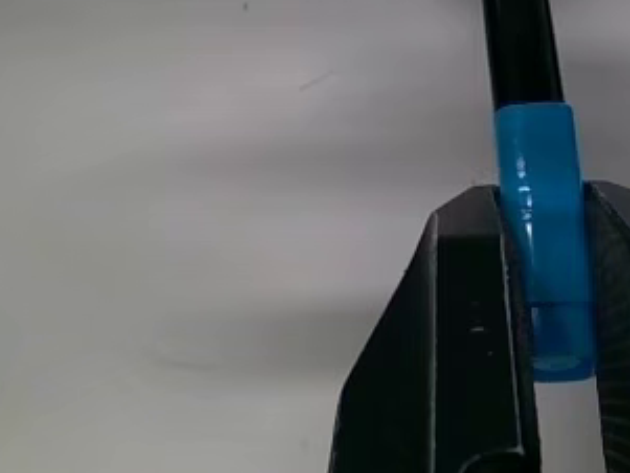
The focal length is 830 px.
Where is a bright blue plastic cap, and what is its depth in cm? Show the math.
Position in the image: (536, 170)
Endpoints: (534, 103), (559, 382)
Size in the image = sqrt((559 - 534)^2 + (382 - 103)^2) = 280 px
Real size: about 3.3 cm
Depth = focal length * real size / size in the image = 830 * 3.3 / 280 = 9.8 cm
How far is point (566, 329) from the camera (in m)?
0.090
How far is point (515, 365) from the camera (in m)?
0.065
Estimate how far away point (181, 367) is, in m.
0.159
